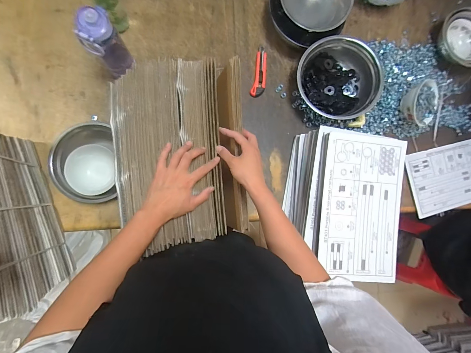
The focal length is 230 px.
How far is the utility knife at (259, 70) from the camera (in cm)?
72.8
